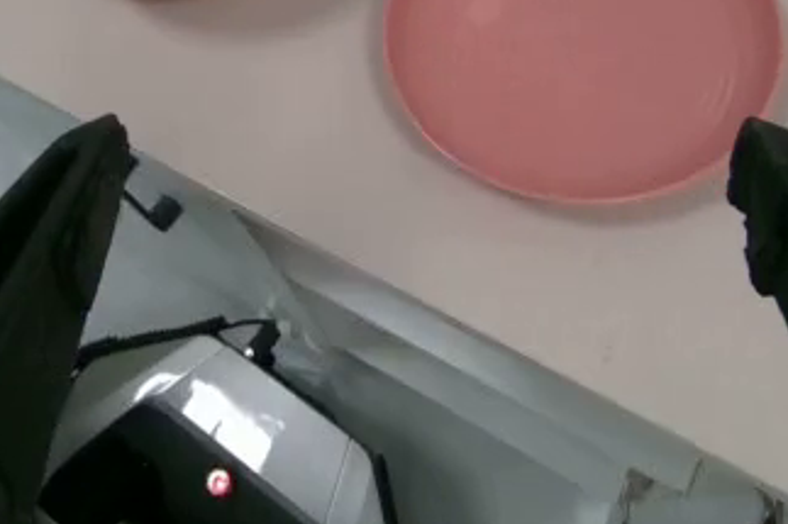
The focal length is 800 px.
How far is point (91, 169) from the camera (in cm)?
10.8
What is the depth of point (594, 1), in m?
0.372
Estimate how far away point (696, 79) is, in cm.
34.5
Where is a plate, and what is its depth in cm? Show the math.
Position in the image: (586, 37)
Edge pixels: (386, 38), (781, 38)
Size in the image = 781 − 386 = 395 px
Actual size ≈ 16.7 cm
Depth = focal length × actual size ÷ size in the image = 800 × 16.7 ÷ 395 = 33.8 cm
